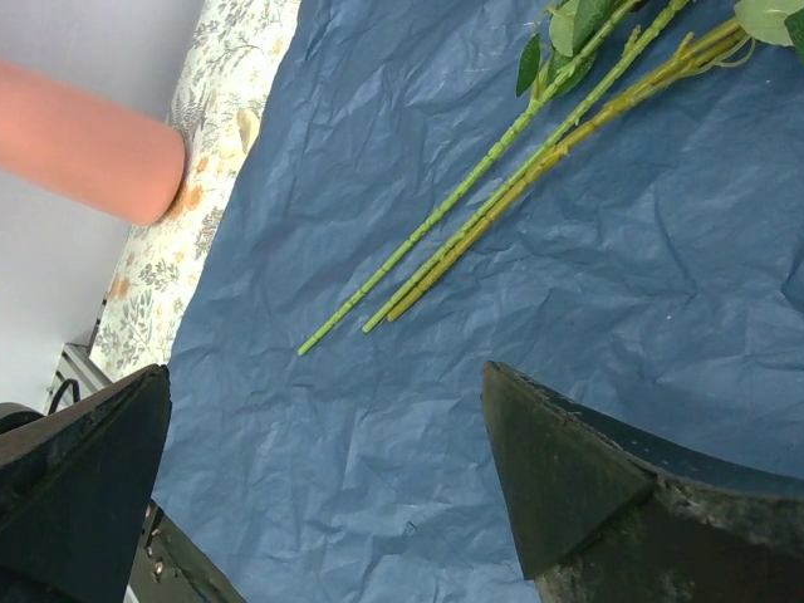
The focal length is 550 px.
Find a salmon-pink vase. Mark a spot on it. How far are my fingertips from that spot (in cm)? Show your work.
Where the fingertips would meet: pixel (325, 374), depth ≈ 14.9 cm
Salmon-pink vase: pixel (54, 135), depth ≈ 53.2 cm
Forward = object depth - fingertip depth = 53.2 - 14.9 = 38.3 cm
Right of the fingertips ≈ -26.9 cm
Down from the fingertips ≈ -18.9 cm
Total distance = sqrt(forward^2 + right^2 + down^2) = sqrt(38.3^2 + (-26.9)^2 + (-18.9)^2) = 50.5 cm
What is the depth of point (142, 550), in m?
0.490
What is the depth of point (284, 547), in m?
0.361
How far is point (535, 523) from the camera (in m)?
0.111
